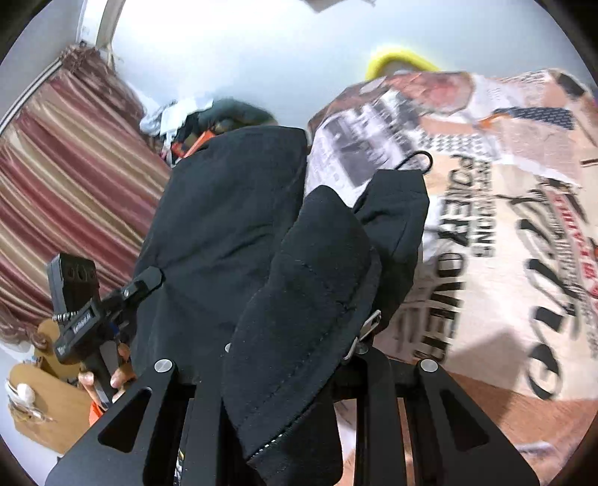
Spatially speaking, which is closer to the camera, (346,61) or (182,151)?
(346,61)

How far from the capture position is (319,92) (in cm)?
108.4

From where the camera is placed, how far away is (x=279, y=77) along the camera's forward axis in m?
1.055

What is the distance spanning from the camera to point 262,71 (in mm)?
1038

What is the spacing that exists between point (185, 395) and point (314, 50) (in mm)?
1315

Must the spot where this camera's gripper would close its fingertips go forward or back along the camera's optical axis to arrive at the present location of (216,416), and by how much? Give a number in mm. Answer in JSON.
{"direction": "back", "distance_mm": 80}

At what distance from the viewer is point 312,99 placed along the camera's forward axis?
1.143 metres

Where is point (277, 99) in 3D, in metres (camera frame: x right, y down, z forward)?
(-0.086, -0.914, 1.204)

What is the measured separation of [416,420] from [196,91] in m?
1.811

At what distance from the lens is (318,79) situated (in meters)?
1.004

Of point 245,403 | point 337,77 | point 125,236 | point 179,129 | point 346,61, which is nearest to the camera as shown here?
point 245,403

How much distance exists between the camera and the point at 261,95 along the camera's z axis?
1.198 meters

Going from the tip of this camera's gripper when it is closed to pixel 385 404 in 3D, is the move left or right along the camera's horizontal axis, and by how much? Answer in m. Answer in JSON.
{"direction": "right", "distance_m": 0.026}

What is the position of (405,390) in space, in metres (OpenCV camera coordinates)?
(0.041, 0.052, 0.064)

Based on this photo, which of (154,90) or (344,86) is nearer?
(344,86)

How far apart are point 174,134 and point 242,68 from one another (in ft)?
1.910

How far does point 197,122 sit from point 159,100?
0.723 metres

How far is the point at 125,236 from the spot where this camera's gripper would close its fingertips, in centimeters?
162.1

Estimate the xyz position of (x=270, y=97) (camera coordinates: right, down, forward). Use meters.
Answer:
(-0.126, -0.928, 1.203)

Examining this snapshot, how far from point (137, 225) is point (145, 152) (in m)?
0.539

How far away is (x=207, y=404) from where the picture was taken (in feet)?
0.176

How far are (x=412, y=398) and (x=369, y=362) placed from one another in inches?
0.91

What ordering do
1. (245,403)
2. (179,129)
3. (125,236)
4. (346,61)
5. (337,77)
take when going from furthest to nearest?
1. (125,236)
2. (179,129)
3. (337,77)
4. (346,61)
5. (245,403)

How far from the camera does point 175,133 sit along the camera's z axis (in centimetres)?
116.6

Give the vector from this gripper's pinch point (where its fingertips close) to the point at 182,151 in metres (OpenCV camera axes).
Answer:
(-0.663, -0.624, 1.079)

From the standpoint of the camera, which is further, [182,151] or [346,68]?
[182,151]

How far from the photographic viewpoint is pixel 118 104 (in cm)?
116.5
